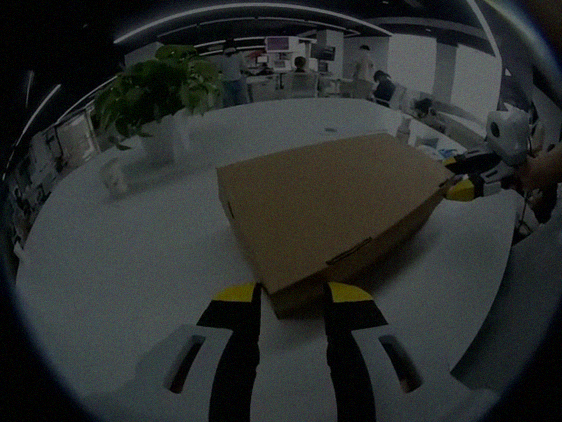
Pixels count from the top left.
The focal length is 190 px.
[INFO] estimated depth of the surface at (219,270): 20.4 cm
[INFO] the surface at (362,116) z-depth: 70.7 cm
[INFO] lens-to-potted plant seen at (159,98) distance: 28.6 cm
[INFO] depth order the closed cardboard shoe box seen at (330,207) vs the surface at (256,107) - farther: the surface at (256,107)
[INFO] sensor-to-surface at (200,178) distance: 35.4 cm
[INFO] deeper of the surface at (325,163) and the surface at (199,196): the surface at (199,196)
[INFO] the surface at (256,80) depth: 260.2 cm
